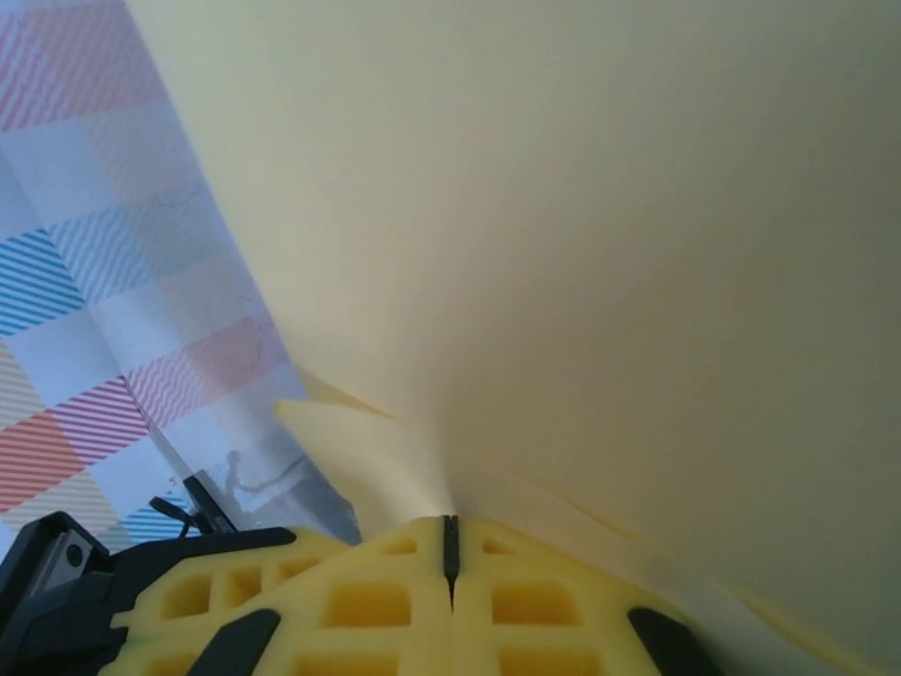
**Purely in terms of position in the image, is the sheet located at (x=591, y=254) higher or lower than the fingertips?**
Higher

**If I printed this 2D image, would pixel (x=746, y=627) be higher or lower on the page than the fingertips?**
Lower

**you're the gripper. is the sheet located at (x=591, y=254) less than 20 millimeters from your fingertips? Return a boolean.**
False

